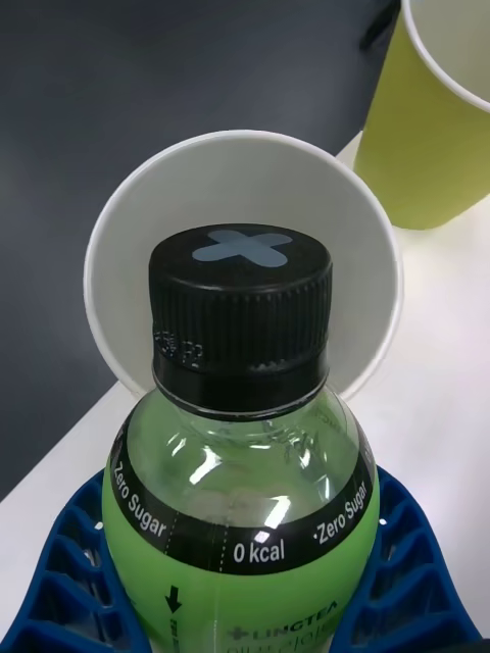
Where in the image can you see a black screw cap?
[242, 307]

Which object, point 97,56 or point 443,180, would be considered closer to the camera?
point 443,180

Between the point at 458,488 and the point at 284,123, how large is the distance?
1.30 meters

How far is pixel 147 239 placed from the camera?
1.041ft

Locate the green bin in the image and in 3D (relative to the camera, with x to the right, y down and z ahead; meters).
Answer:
(430, 123), at (0.158, -0.174, 0.337)

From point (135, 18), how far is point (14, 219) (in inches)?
34.89

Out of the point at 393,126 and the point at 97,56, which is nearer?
the point at 393,126

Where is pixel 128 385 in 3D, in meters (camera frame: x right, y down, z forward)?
(-0.070, 0.034, 0.243)

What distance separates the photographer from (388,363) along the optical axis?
47.9cm

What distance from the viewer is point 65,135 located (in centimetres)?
135.9

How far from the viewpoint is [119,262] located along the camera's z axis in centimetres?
29.1

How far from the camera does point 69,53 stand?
1433mm

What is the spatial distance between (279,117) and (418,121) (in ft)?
3.89

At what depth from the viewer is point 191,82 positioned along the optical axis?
1418 mm

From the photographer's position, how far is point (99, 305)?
0.26m

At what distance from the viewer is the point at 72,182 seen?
132.2cm

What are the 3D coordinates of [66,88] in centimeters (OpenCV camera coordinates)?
(-62.3, -84.8, 140.1)

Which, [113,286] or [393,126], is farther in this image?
[393,126]

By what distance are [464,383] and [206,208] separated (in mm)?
364
